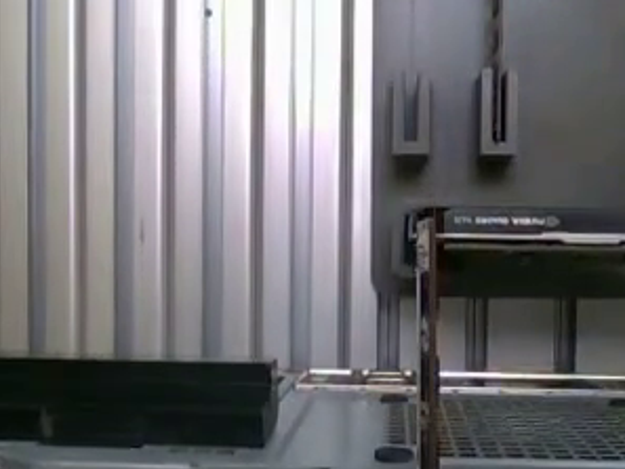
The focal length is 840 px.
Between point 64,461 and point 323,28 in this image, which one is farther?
point 323,28

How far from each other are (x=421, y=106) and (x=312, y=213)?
6.8cm

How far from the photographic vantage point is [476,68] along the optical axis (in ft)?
1.178

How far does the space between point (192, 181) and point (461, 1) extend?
0.460 ft

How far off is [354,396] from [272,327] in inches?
3.15

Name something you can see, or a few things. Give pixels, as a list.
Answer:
- ram (428, 362)

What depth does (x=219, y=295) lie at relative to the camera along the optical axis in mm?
372

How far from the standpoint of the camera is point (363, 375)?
35.1 centimetres

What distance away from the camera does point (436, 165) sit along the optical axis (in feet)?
1.179

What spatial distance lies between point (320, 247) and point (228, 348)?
61 millimetres

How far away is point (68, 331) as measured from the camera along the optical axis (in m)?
0.377

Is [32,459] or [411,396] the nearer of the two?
[32,459]

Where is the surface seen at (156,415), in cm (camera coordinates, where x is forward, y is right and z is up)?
(22.1, -4.1, -4.8)

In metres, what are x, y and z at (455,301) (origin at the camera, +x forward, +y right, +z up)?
(0.364, 0.063, -0.030)

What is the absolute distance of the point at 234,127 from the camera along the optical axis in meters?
0.374

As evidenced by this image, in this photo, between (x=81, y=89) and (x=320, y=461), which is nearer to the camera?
(x=320, y=461)

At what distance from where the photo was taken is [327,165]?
0.370 m

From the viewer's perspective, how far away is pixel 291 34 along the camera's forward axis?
37.3 centimetres
